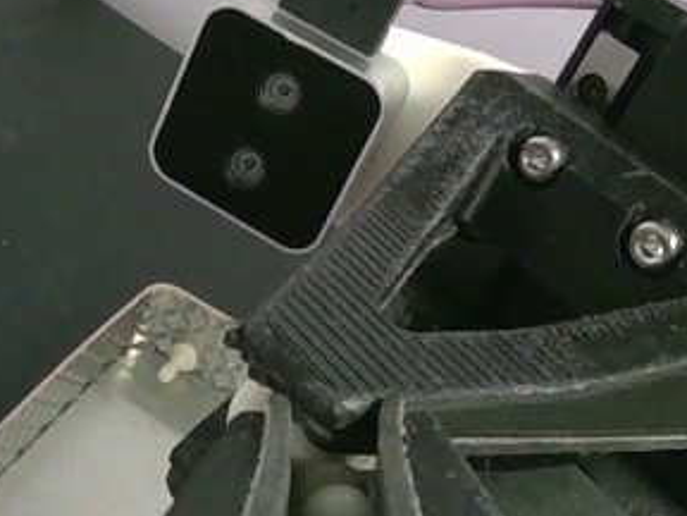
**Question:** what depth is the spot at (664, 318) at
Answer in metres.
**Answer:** 0.116

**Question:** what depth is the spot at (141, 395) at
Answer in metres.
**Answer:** 0.479

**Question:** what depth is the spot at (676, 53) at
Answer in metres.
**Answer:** 0.142

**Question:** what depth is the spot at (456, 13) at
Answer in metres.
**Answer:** 0.719

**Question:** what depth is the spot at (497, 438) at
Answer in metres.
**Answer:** 0.105

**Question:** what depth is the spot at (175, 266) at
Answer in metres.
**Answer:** 0.572

